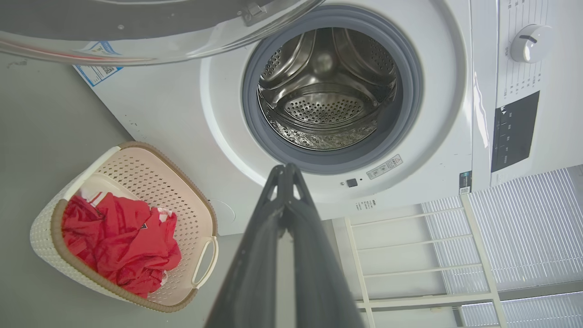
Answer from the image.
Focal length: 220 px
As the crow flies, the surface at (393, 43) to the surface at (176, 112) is 44.4 centimeters.
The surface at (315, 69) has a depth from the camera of 77.6 centimeters.
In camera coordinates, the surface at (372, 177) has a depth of 53.8 centimeters.
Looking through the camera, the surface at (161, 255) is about 45.4 centimeters away.
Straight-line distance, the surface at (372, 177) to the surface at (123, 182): 57.9 centimeters.
